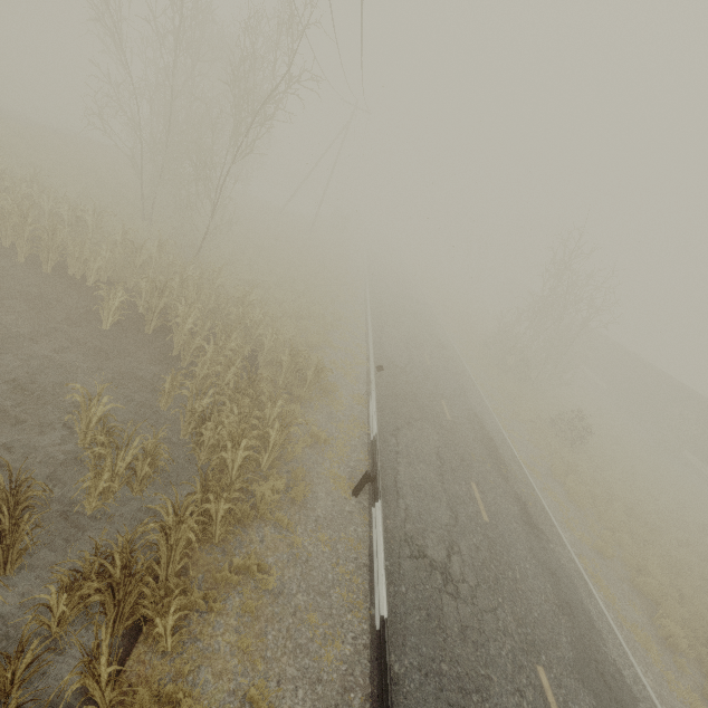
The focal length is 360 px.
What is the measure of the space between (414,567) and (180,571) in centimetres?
491

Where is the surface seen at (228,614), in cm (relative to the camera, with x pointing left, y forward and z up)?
(205, 585, -426)

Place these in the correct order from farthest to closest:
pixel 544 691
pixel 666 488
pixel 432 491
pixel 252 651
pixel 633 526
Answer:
pixel 666 488 → pixel 633 526 → pixel 432 491 → pixel 544 691 → pixel 252 651

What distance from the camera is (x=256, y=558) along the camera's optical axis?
6.44m

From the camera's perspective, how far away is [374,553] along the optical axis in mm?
7393

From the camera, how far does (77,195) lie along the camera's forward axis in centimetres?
1699

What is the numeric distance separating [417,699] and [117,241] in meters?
15.5

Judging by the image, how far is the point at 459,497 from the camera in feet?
36.1

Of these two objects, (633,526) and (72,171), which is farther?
(72,171)

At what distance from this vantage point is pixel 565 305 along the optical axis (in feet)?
75.4

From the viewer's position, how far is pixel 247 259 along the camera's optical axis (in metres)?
19.8

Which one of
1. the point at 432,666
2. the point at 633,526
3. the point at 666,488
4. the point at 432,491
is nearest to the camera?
the point at 432,666

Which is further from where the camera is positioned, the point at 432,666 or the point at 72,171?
the point at 72,171

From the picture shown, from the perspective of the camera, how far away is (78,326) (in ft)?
33.0

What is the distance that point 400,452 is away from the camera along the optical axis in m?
11.6

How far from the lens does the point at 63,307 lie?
10394mm

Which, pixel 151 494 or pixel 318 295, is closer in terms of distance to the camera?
pixel 151 494

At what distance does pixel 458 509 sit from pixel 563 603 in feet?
10.9

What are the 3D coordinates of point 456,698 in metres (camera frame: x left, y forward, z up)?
(-1.78, 6.20, -5.99)

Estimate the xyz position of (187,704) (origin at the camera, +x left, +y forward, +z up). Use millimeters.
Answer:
(2041, 4388, -4290)

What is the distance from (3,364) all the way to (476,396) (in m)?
18.5
